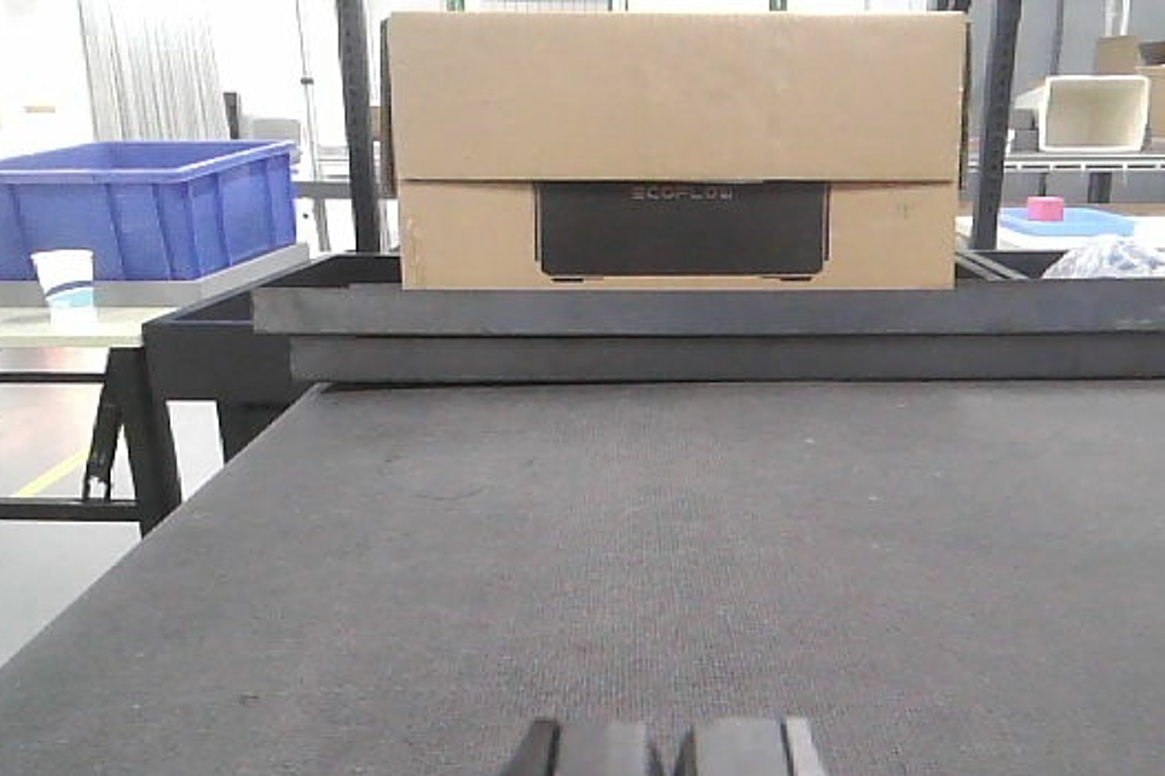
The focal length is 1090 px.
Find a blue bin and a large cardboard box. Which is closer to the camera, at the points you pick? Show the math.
Blue bin: at (124, 202), depth ≈ 140.6 cm
Large cardboard box: at (677, 149), depth ≈ 87.8 cm
Comparison: 87.8 < 140.6
Closer to the camera: large cardboard box
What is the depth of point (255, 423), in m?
1.33
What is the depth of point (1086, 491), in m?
0.67
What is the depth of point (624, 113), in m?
0.87
